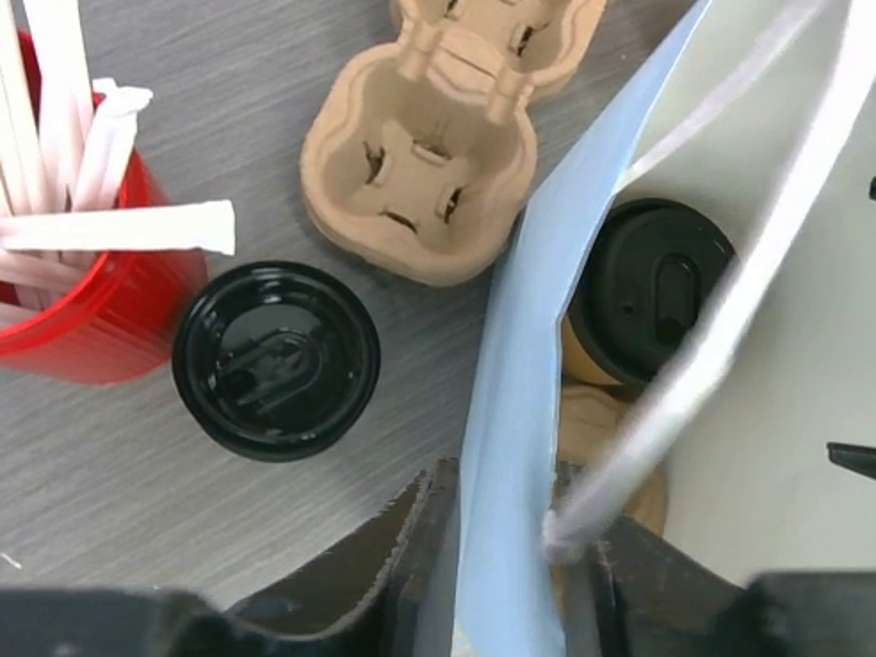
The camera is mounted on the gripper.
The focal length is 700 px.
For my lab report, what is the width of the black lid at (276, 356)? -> 86 millimeters
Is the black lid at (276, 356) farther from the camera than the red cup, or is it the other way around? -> the black lid
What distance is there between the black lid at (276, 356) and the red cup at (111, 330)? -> 75 millimeters
